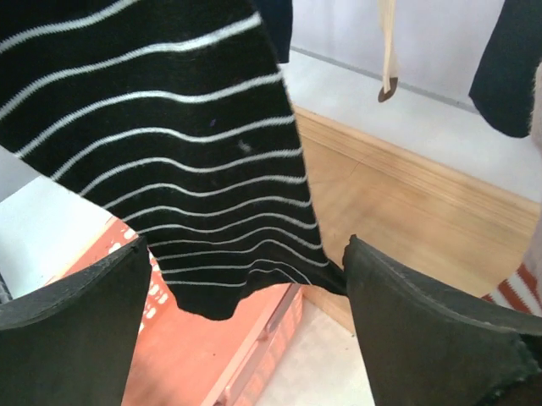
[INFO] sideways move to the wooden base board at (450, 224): Right by 25.6cm
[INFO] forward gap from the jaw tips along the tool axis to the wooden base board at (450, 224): 18.7cm
